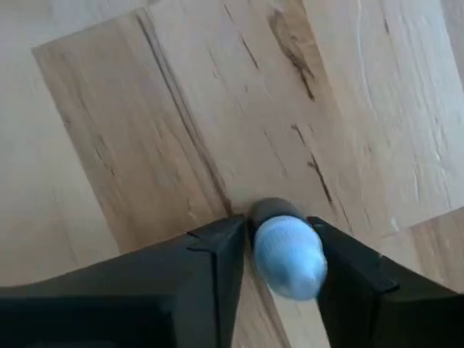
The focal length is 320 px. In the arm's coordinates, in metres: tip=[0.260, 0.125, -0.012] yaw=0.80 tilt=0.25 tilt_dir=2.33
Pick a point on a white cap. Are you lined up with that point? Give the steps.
White cap: at (288, 255)
Where the gripper would land: (278, 228)
Error right in the image ~ -0.001 m
Error up in the image ~ 0.001 m
Image right, in the arm's axes = (cos(yaw), sin(yaw)) = (cos(0.80), sin(0.80)) = (0.697, 0.717)
Image up, in the arm's axes = (-sin(yaw), cos(yaw)) = (-0.717, 0.697)
Move = error right * image right + error up * image up = -0.001 * (0.697, 0.717) + 0.001 * (-0.717, 0.697) = (-0.001, 0.000) m
Goal = tip + move = (0.260, 0.125) + (-0.001, 0.000) = (0.259, 0.125) m
Distance to move = sqrt((-0.001)**2 + 0.000**2) = 0.001 m
Lined up (within 0.02 m)? 0.001 < 0.02, so yes
